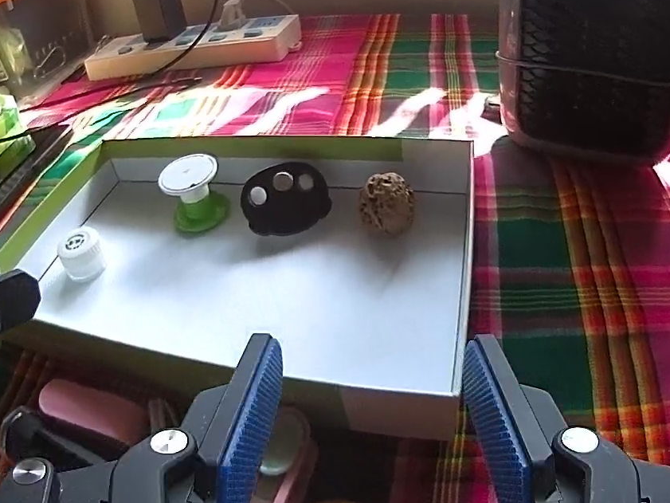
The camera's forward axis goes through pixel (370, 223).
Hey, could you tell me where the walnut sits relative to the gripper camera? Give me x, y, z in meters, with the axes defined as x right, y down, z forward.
[0.008, -0.010, 0.231]
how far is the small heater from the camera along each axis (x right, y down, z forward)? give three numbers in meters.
[0.123, -0.089, 0.231]
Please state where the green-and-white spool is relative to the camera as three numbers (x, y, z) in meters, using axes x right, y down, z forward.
[-0.094, -0.017, 0.253]
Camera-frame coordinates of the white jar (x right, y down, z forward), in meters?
[-0.153, 0.017, 0.230]
